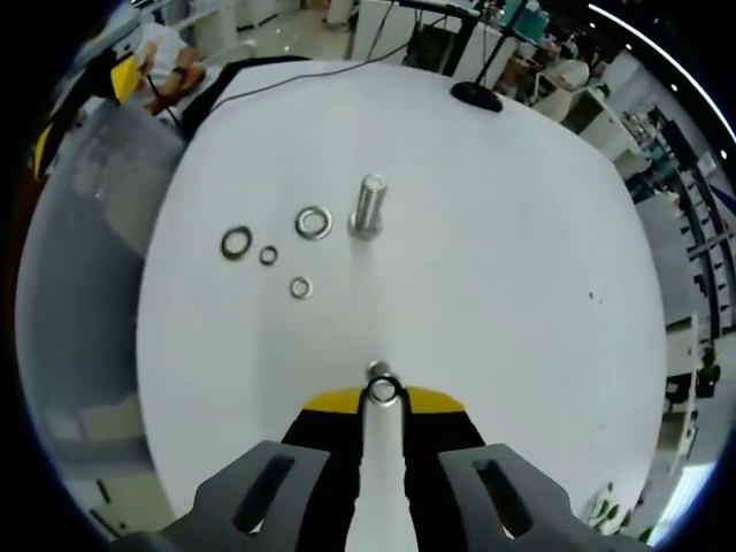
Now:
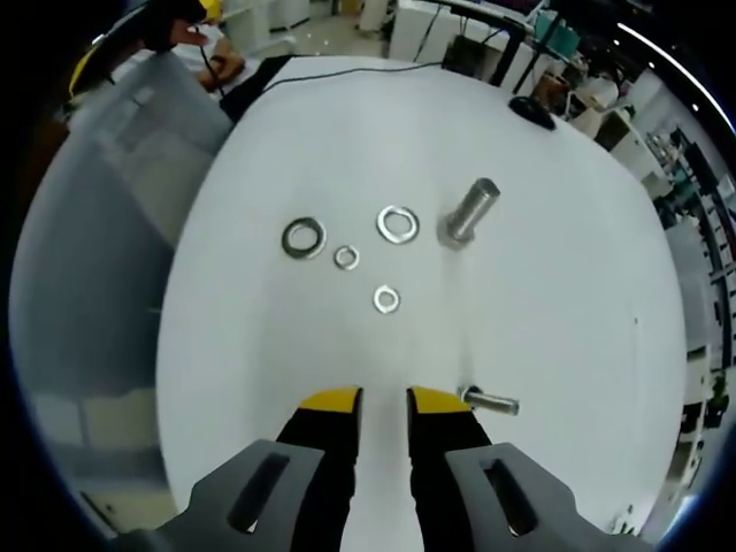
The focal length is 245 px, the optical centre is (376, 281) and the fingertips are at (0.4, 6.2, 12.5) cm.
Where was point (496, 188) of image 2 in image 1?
[382, 183]
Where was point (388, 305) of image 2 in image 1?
[302, 294]
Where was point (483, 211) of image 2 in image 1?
[377, 204]
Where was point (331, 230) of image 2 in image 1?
[259, 233]
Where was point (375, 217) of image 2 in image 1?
[295, 218]
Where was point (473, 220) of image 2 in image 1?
[373, 212]
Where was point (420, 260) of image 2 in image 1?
[331, 252]
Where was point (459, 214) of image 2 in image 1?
[359, 208]
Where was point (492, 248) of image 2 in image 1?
[407, 236]
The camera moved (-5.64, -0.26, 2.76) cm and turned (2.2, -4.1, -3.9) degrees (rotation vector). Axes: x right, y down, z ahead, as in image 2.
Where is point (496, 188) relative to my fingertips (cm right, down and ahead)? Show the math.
Same point in image 1: (382, 183)
Lens distortion: too large to triangulate
Estimated depth ≈ 13.7 cm
Right of the camera ≈ 7.8 cm
Down from the camera ≈ -6.1 cm
Offset = (right, down, depth) − fingertips = (7.8, -6.1, 13.7) − (0.4, 6.2, 12.5) = (7.4, -12.3, 1.2) cm
Between the fingers? no
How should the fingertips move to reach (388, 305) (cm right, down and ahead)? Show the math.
Same point in image 1: (302, 294)
Lens distortion: small
Corrected for the turn = (302, 294) rotated by (-2.2, 4.1, 3.9) degrees = (320, 299)
Shift in x = 320 − 388 = -68 px
Pixels from centre = 320 − 376 = -56 px
Depth = (focal length × move right − pixels from centre × move ahead) / shift = (245 × (-5.64) − (-56) × 2.76) / (-68) = (-1381.8 − (-154.56)) / (-68) = -1227.24 / (-68) = 18.0 cm
Right of the camera = (x − centre x) × depth / focal length = (388 − 376) × 18.0 / 245 = 0.9 cm
Down from the camera = (y − centre y) × depth / focal length = (305 − 281) × 18.0 / 245 = 1.8 cm
Offset = (right, down, depth) − fingertips = (0.9, 1.8, 18.0) − (0.4, 6.2, 12.5) = (0.5, -4.4, 5.5) cm
Between the fingers? no
